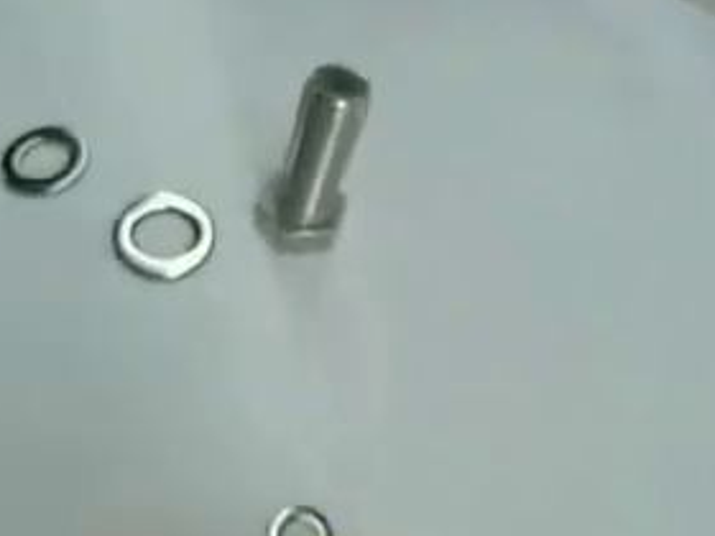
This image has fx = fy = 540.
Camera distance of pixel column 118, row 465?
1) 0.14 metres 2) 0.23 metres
1
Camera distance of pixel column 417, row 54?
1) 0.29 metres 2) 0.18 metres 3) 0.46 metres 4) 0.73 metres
1
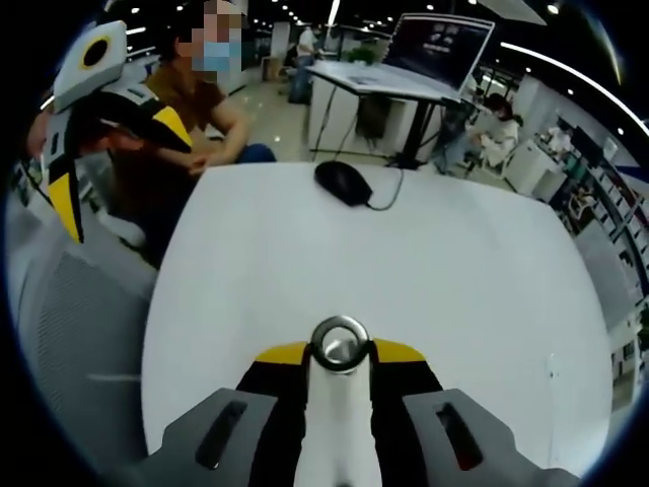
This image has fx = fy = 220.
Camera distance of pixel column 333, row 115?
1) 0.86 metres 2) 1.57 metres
2
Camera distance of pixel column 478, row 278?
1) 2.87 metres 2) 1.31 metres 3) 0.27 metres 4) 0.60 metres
3
